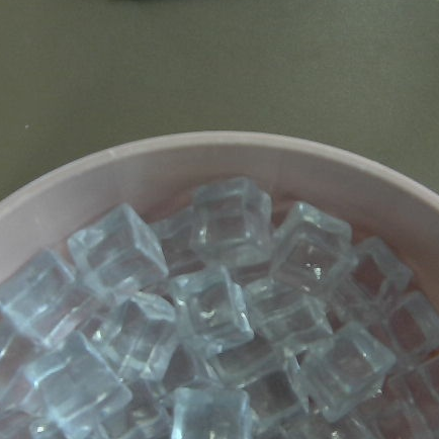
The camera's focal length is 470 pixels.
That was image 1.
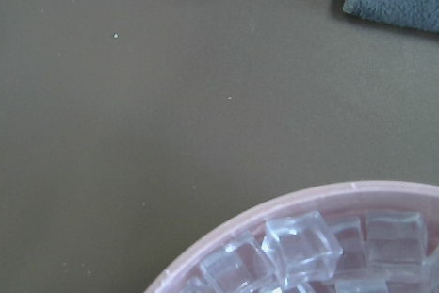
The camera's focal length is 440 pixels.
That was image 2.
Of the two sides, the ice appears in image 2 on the right.
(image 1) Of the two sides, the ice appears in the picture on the left.
